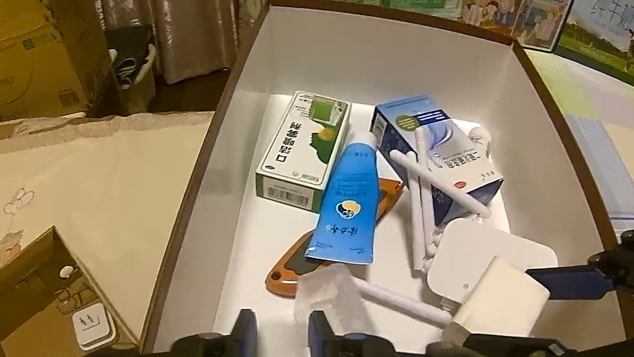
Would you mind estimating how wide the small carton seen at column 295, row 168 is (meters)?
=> It's about 0.056 m across.
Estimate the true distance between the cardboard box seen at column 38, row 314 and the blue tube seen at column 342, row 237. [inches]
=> Somewhere around 21.0 in.
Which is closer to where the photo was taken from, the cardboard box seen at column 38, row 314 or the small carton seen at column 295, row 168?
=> It looks like the small carton is nearer.
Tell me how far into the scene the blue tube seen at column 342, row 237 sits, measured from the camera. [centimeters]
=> Depth: 27.8 cm.
